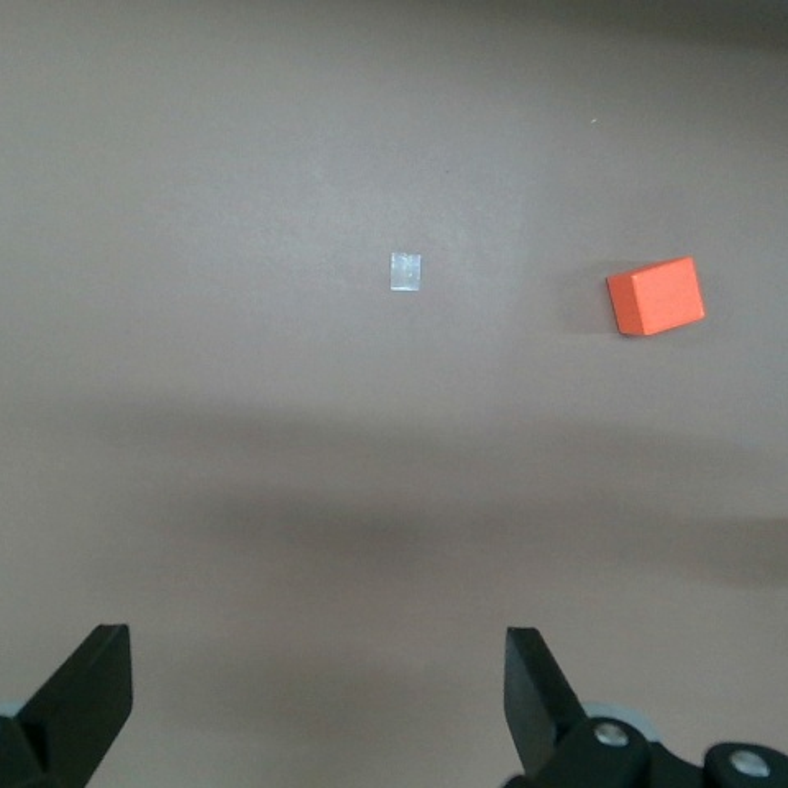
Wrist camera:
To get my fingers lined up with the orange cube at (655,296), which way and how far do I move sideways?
Approximately 23.6 cm to the right.
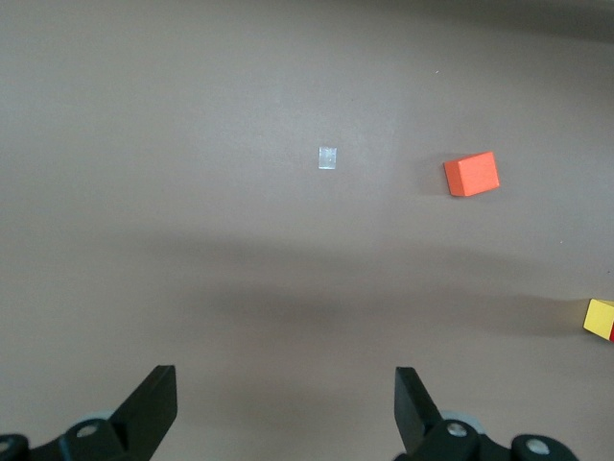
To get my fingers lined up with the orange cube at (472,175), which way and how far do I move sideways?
Approximately 22.5 cm to the right.
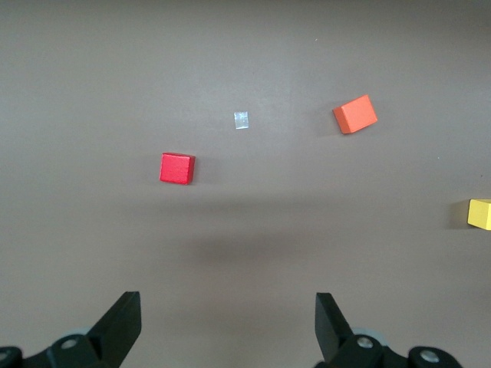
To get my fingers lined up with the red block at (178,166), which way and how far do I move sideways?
Approximately 11.0 cm to the left.
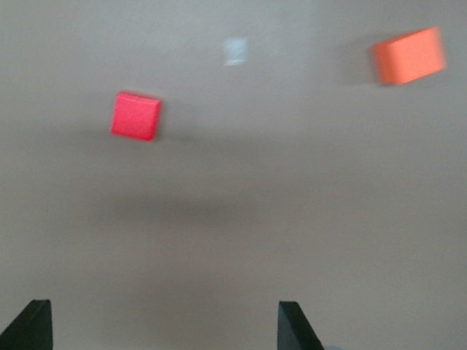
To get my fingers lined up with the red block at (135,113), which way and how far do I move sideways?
Approximately 5.4 cm to the left.
